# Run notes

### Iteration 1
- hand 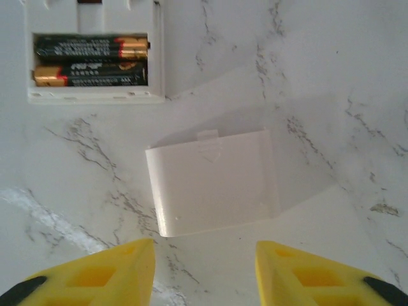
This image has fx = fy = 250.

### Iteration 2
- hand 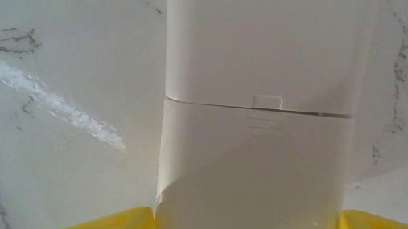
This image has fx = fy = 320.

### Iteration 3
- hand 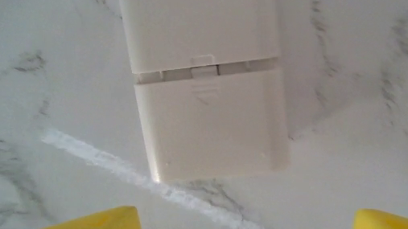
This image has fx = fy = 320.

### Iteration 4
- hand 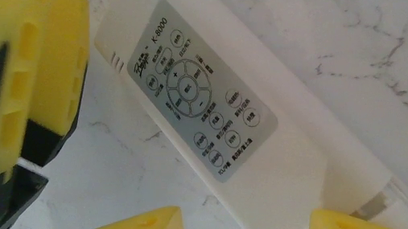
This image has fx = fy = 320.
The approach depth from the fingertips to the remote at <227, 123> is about 2.3 centimeters.
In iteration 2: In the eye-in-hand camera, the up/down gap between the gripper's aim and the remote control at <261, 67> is 4.6 centimeters up.
